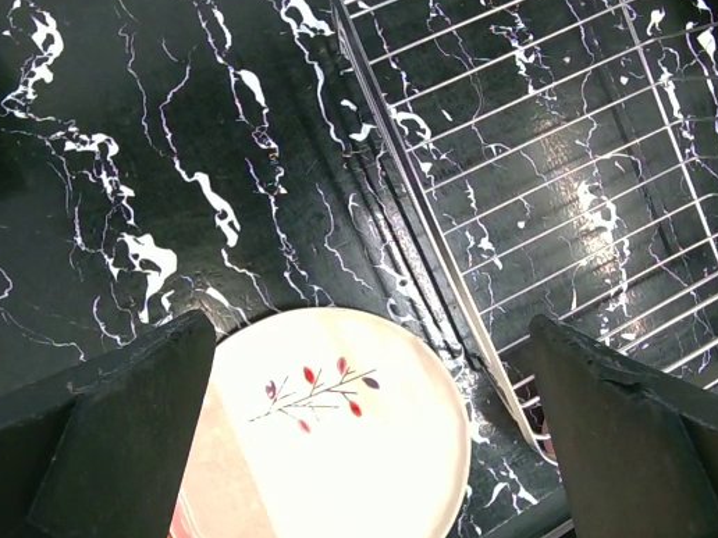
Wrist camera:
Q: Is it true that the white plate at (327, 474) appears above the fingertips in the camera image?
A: No
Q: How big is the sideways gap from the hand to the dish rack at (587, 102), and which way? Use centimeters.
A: Right by 15.4 cm
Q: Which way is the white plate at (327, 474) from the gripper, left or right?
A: Left
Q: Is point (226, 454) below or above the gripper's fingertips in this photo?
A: Below
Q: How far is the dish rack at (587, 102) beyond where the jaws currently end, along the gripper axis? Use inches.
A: 10.4 in
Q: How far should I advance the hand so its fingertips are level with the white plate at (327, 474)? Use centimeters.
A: 4.2 cm
